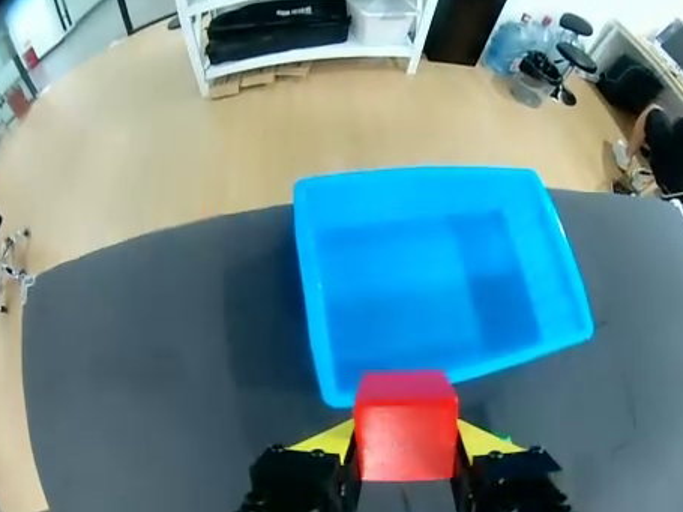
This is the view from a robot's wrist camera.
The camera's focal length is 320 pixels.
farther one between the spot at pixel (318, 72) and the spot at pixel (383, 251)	The spot at pixel (318, 72).
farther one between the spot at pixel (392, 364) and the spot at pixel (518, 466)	The spot at pixel (392, 364).
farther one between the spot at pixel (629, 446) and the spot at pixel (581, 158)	The spot at pixel (581, 158).
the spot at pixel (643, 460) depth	192 millimetres.
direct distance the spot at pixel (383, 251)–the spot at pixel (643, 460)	429 millimetres.
